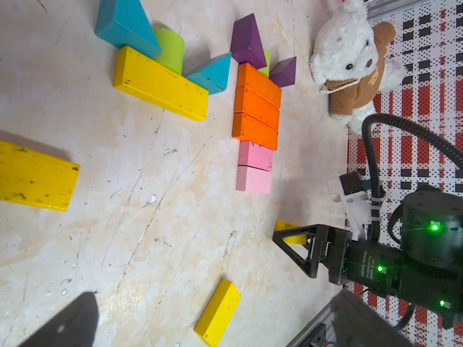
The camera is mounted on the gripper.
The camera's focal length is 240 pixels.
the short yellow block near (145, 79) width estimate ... 32 mm
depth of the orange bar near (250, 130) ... 306 mm
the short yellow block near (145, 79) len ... 90 mm
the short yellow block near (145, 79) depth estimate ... 194 mm
